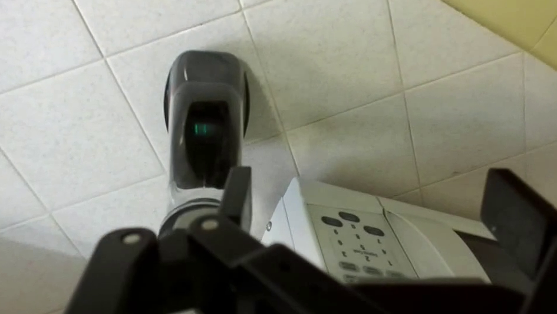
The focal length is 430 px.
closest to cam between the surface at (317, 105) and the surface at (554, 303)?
The surface at (554, 303)
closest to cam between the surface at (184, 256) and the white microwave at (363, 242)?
The surface at (184, 256)
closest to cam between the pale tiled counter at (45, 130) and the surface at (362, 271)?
The surface at (362, 271)
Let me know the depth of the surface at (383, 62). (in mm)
349mm
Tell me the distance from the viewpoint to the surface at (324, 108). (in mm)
364mm
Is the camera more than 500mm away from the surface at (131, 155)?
No
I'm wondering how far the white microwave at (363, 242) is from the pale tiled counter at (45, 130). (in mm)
260mm
